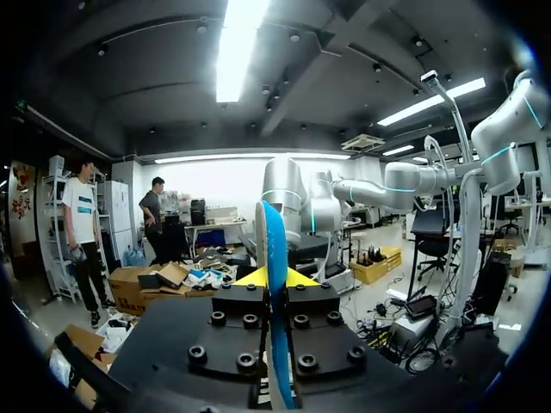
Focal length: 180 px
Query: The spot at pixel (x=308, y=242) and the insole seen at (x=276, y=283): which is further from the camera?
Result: The spot at pixel (x=308, y=242)
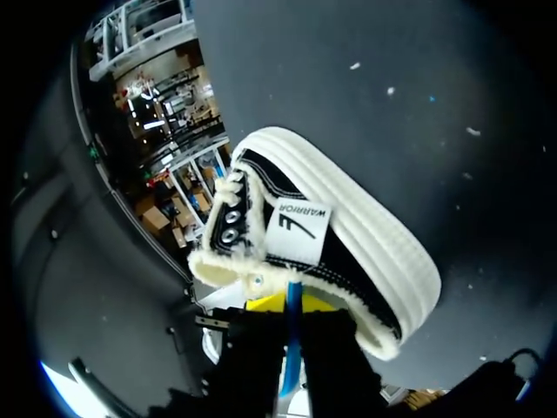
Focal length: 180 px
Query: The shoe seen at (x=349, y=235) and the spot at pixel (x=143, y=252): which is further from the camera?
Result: The spot at pixel (x=143, y=252)
